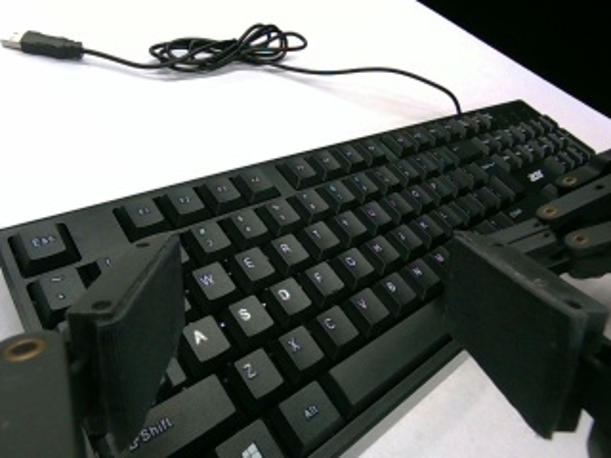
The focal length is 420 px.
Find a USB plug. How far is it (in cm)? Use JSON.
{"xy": [37, 42], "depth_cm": 25.7}
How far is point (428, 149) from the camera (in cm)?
27.9
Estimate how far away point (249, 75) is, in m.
0.319
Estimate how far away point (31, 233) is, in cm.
14.9
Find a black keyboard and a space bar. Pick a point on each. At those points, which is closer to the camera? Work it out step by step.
Black keyboard: at (314, 229), depth ≈ 18.9 cm
Space bar: at (367, 373), depth ≈ 15.2 cm
Comparison: 15.2 < 18.9
Answer: space bar
